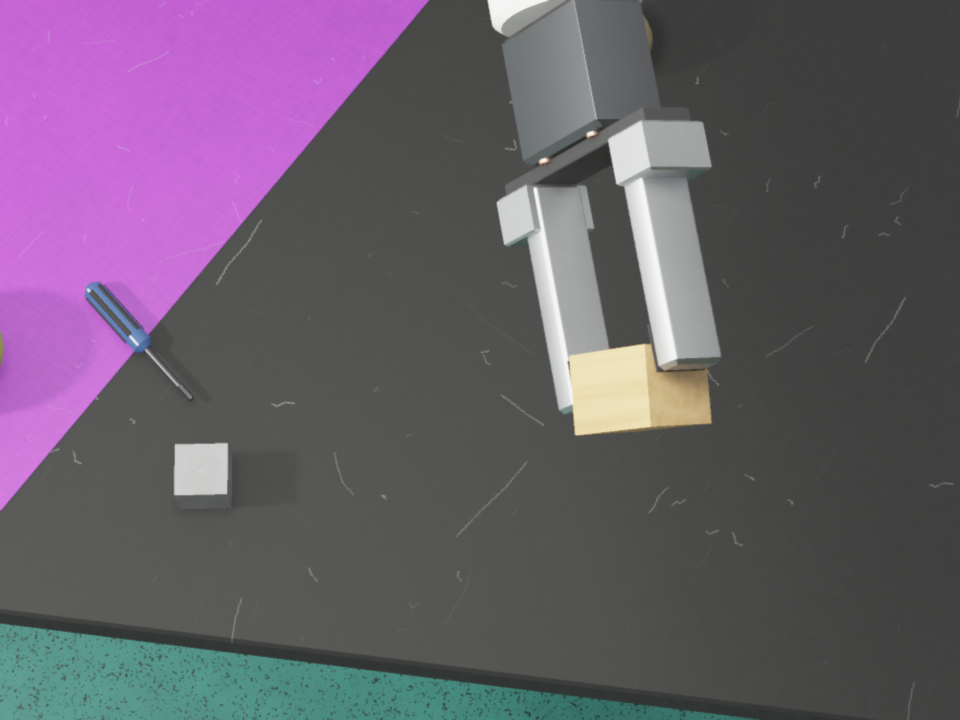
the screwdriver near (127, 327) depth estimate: 1.54 meters
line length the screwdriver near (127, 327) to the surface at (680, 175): 0.48 meters
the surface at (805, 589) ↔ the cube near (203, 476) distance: 0.32 meters
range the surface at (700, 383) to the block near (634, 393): 0.03 meters
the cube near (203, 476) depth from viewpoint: 1.49 meters
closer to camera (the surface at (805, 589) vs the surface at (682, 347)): the surface at (682, 347)
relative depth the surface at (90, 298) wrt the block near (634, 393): 0.41 meters
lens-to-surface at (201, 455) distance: 1.50 meters
